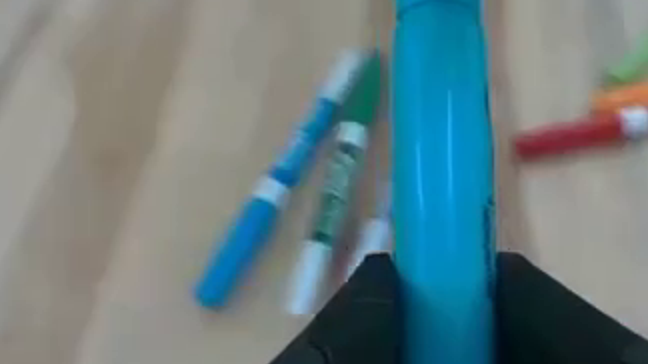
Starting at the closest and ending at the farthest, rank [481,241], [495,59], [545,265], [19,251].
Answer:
1. [481,241]
2. [545,265]
3. [19,251]
4. [495,59]

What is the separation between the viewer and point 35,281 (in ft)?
0.895

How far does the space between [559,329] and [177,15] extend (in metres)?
0.321

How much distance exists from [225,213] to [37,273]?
0.258 ft

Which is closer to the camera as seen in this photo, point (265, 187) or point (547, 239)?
point (547, 239)

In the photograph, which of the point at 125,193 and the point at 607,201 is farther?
the point at 125,193

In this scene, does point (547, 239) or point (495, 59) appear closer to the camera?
point (547, 239)

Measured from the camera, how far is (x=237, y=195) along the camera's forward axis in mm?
282

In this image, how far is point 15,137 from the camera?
32.1 cm

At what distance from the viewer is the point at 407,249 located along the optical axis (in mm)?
96

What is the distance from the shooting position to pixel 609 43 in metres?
0.301

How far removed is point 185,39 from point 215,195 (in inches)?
4.12

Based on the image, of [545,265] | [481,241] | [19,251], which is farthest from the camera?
[19,251]

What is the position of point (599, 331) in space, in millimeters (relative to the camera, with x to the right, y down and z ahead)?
(32, 17, 73)

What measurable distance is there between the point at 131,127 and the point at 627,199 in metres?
0.224

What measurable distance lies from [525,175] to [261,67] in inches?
5.53

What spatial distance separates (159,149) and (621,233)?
20.3 cm

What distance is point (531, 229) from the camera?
9.89 inches

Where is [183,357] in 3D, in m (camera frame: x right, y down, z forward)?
(-0.051, 0.064, 0.244)

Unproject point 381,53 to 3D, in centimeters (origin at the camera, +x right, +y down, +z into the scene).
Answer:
(2.9, -6.4, 31.9)

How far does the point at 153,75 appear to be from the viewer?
33.3 centimetres

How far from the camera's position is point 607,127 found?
0.865 feet

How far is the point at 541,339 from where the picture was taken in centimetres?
7.5
